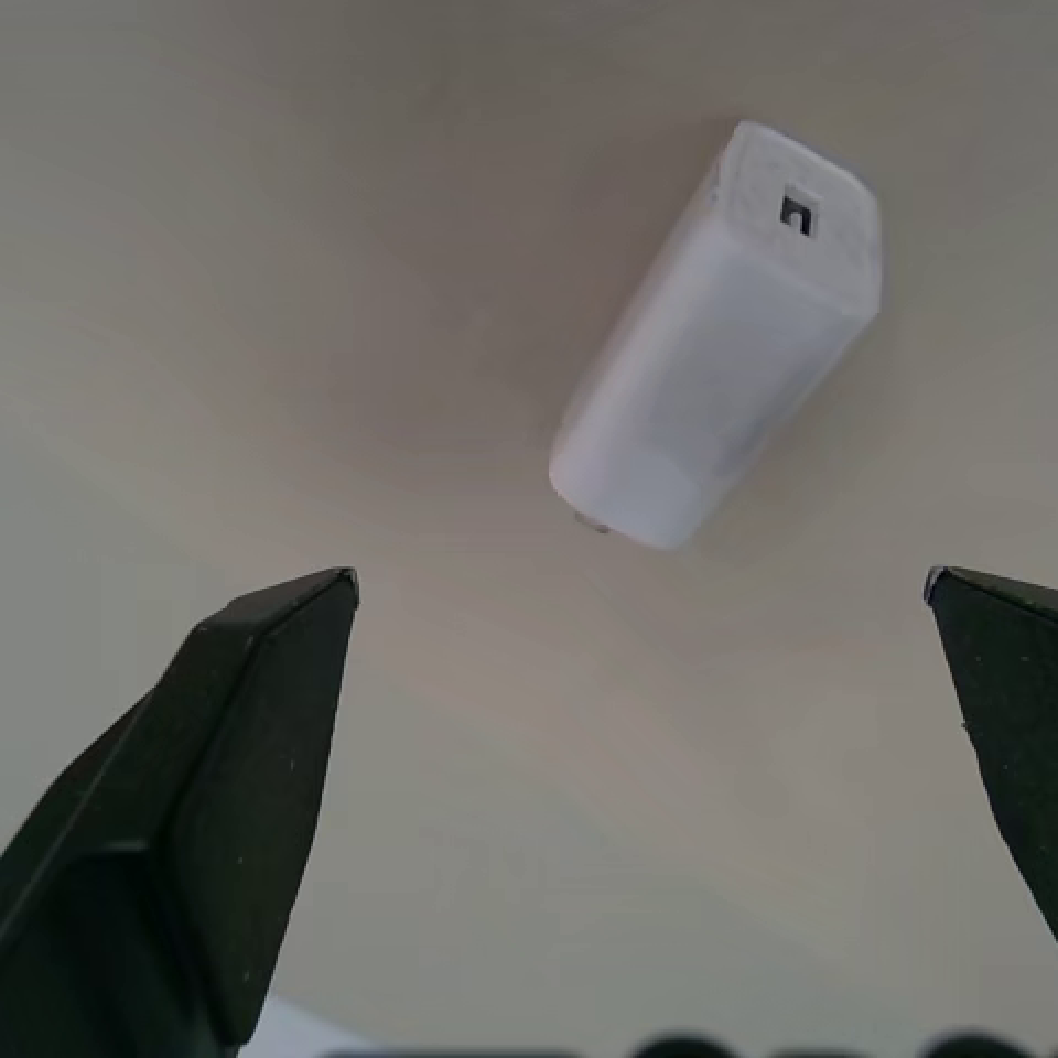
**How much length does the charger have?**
2.5 inches

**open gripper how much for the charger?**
1.1 inches

